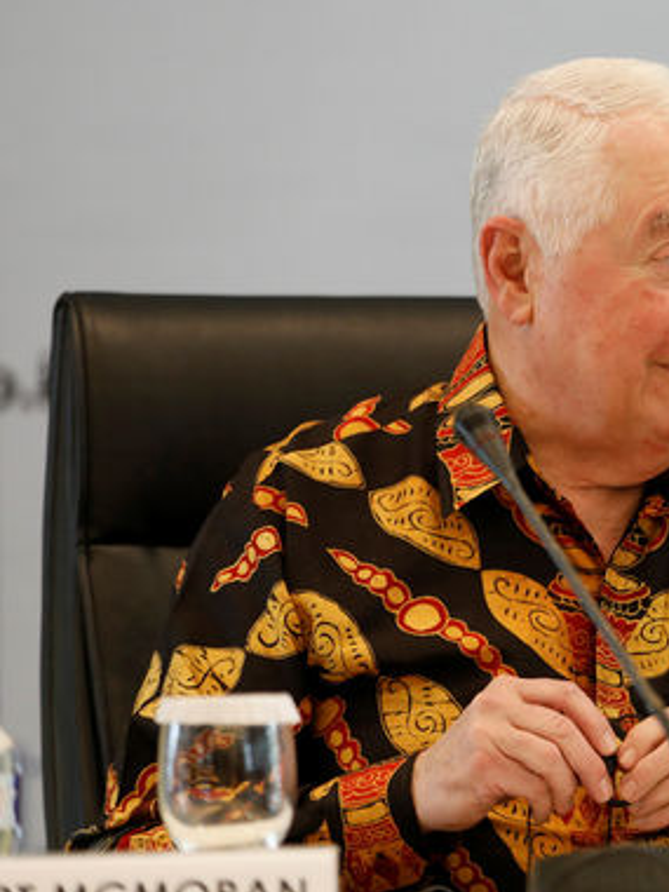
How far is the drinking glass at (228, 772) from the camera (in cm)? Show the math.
Edges: (228, 695), (228, 850)
Physical span ≈ 7.1 cm
Apparent span = 850 - 695 = 155 px
Focal length ≈ 9570 px
Depth = focal length * physical span / apparent span = 9570 * 7.1 / 155 = 438.4 cm
